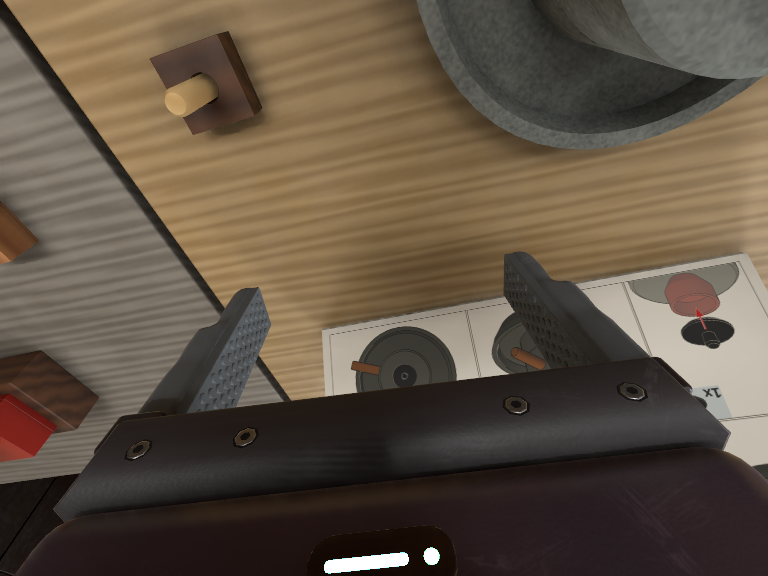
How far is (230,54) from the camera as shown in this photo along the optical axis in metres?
0.25

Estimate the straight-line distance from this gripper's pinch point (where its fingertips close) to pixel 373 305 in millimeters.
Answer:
241

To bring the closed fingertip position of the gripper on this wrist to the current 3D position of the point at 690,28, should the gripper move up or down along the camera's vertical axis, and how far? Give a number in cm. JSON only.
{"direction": "up", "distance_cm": 9.0}

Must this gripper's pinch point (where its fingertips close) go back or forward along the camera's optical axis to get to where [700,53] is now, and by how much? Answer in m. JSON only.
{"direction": "back", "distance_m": 0.030}

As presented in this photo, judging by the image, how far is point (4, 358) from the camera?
463 mm

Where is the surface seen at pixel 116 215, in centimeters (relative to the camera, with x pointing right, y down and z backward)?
(-24.2, -6.6, -34.1)

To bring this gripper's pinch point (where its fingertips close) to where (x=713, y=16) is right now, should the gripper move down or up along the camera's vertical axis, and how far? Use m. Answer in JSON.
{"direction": "up", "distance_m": 0.093}

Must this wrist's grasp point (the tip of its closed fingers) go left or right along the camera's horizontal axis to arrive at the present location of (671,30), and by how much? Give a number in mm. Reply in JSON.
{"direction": "right", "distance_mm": 100}

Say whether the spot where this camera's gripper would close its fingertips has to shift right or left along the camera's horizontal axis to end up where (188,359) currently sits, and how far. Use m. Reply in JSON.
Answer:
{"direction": "left", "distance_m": 0.061}

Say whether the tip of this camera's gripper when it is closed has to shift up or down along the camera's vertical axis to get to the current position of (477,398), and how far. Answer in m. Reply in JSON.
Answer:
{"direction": "down", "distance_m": 0.020}

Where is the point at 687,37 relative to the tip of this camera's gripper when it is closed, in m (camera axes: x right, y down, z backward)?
(0.106, -0.088, 0.033)

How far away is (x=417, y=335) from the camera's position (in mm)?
394

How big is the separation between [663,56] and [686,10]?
14 millimetres

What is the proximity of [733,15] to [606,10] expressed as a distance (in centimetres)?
3.9

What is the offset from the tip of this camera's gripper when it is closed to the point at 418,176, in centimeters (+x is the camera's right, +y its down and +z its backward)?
(2.9, -9.4, -15.0)

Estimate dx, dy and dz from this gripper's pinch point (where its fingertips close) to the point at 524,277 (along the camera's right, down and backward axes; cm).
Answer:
(5.1, -0.5, 2.7)

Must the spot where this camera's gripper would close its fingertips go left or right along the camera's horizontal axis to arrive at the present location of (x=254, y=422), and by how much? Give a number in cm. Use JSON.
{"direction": "left", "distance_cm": 2.5}

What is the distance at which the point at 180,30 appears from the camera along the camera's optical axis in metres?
0.25

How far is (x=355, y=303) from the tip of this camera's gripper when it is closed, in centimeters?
24.1

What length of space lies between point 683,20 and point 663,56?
0.01 metres
